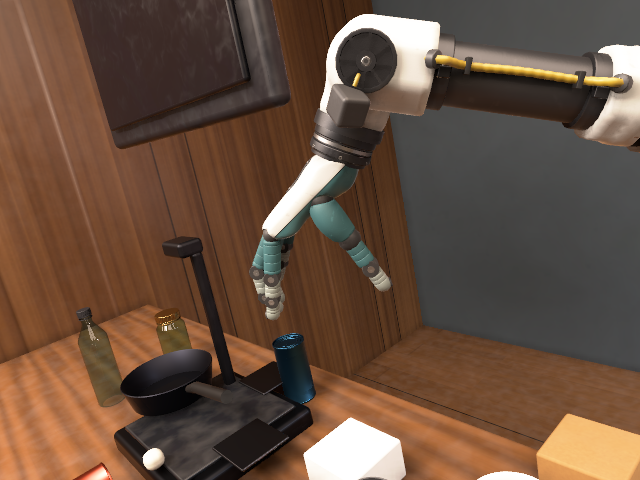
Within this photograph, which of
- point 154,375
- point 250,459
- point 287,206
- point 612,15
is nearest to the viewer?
point 287,206

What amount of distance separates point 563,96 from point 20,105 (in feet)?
5.135

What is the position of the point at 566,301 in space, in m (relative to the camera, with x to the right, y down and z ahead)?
(1.108, 0.277, 2.142)

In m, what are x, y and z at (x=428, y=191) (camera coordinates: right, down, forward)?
(0.572, -0.256, 2.511)

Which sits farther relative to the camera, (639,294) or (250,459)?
(639,294)

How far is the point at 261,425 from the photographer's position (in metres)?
0.785

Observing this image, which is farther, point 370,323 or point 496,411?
point 370,323

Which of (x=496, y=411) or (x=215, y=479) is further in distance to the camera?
(x=496, y=411)

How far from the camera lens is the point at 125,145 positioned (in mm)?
1031

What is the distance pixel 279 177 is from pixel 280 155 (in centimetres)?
9.6

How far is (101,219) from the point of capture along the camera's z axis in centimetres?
160.3

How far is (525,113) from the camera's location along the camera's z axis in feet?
1.162

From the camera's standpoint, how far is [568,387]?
2000 mm

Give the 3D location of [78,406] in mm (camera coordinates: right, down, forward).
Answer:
(-544, 375, 1073)

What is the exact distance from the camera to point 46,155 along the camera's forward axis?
1486 millimetres

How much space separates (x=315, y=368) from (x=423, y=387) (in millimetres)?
1343

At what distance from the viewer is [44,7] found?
146.4 centimetres

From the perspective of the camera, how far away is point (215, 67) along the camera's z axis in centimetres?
66.9

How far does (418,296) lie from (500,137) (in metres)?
1.050

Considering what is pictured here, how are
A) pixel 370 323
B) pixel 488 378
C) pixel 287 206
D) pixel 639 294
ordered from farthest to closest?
pixel 370 323
pixel 488 378
pixel 639 294
pixel 287 206

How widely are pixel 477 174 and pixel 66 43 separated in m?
1.760

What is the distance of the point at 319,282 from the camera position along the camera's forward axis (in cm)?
226.8

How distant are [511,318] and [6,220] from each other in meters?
2.165
